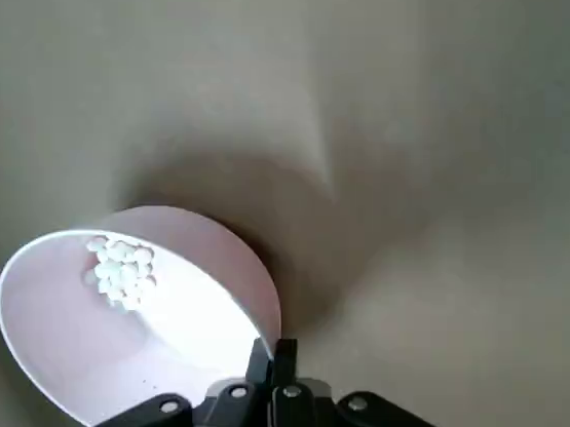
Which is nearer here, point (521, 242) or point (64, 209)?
point (521, 242)

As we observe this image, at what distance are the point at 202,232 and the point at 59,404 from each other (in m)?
0.101

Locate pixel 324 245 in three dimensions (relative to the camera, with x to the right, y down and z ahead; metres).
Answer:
(0.017, 0.014, 0.168)

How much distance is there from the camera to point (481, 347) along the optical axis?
0.549 feet

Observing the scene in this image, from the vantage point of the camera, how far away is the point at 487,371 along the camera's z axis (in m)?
0.171

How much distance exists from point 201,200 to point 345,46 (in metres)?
0.086

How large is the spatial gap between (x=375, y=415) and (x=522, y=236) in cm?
9.2

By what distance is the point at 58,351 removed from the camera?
7.00 inches

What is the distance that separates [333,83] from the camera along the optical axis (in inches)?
5.51

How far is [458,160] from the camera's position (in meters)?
0.139

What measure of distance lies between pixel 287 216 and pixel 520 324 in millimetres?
106

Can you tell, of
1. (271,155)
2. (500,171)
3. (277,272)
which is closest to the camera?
(500,171)

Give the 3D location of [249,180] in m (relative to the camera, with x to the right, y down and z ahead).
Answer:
(-0.015, -0.014, 0.164)

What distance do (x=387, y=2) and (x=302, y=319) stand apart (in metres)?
0.135

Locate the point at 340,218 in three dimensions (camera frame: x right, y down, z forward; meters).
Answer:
(0.022, 0.002, 0.160)

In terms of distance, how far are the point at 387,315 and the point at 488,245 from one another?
0.172 ft

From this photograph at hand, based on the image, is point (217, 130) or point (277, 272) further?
point (277, 272)

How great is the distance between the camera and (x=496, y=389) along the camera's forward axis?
174 mm

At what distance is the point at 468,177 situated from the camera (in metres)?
0.140

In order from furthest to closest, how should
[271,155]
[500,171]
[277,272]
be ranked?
[277,272], [271,155], [500,171]

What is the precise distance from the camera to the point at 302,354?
0.196m

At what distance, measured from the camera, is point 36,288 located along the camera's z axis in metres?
0.166

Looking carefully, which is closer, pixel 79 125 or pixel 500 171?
pixel 500 171
